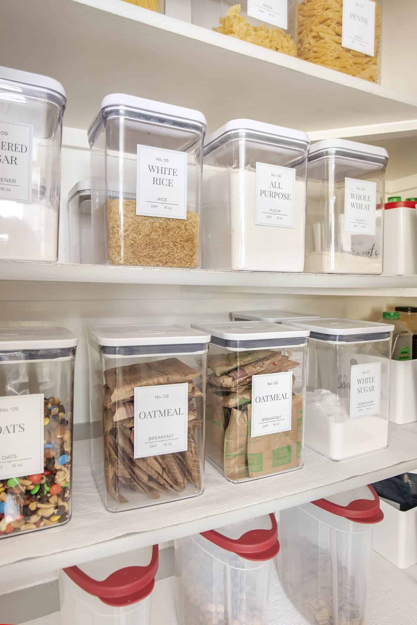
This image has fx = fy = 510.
The white container lid @ 146,335 is how far from the camera?
28.1 inches.
How far would I have to move to get from the clear plastic storage container @ 147,412 to the white printed label @ 161,419 in a straight line?
0.8 inches.
Less than 45 inches from the camera: is that where the white printed label @ 161,419 is?
Yes.
Find the depth of the clear plastic storage container @ 147,412.
26.9 inches.
Please give distance of the all purpose flour container @ 254,197 from the red plastic lid @ 119,582.
21.9 inches.
If I'm looking through this camera, how far away is the all purpose flour container @ 254,197?
29.3 inches.
